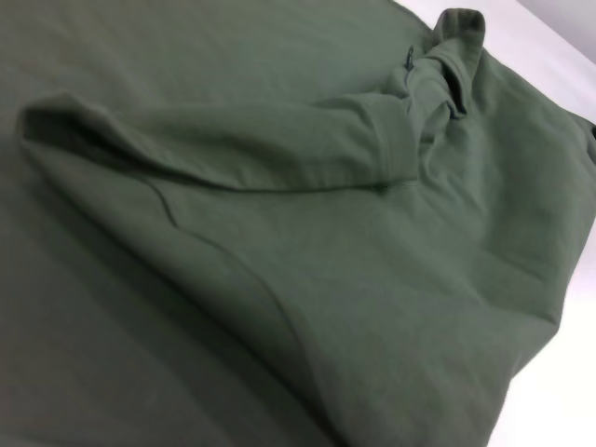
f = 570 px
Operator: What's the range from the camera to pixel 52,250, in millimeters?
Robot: Roughly 213 millimeters.
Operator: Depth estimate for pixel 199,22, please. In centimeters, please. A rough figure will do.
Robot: Roughly 36 centimeters.
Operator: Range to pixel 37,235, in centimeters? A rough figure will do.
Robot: Roughly 21 centimeters.
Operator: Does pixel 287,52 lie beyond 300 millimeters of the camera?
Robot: Yep.
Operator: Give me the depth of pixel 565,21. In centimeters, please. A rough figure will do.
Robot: Roughly 82 centimeters.
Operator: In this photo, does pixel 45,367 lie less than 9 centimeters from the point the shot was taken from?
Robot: Nope.
